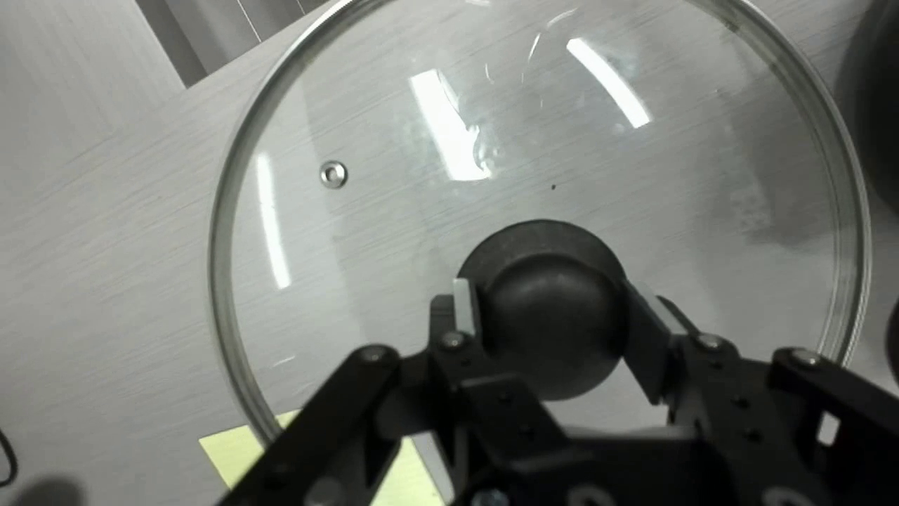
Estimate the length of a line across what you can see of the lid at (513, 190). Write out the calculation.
Actual size ≈ 23.8 cm
Endpoints: (212, 233), (850, 144)
Size in pixels = sqrt((850 - 212)^2 + (233 - 144)^2) = 644 px
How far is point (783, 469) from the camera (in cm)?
7.9
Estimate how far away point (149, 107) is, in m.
0.411
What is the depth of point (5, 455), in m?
0.588
